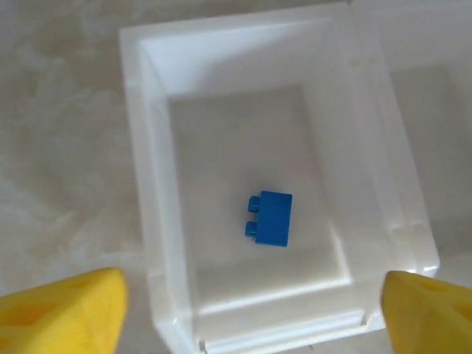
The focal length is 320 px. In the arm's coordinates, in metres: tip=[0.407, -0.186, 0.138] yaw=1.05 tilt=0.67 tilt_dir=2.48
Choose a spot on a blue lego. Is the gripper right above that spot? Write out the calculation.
Blue lego: pixel (270, 229)
Spot straight below the gripper: (233, 259)
Offset right in the image: about 0.019 m
Offset up in the image: about 0.019 m
Image right, in the arm's axes = (cos(yaw), sin(yaw)) = (cos(1.05), sin(1.05)) = (0.498, 0.867)
Image up, in the arm's axes = (-sin(yaw), cos(yaw)) = (-0.867, 0.498)
Move = offset right * image right + offset up * image up = 0.019 * (0.498, 0.867) + 0.019 * (-0.867, 0.498) = (-0.007, 0.026) m
Target = tip + move = (0.407, -0.186) + (-0.007, 0.026) = (0.400, -0.160) m
Distance to move = sqrt((-0.007)^2 + 0.026^2) = 0.027 m
Lined up (within 0.02 m)? 0.027 >= 0.02, so no
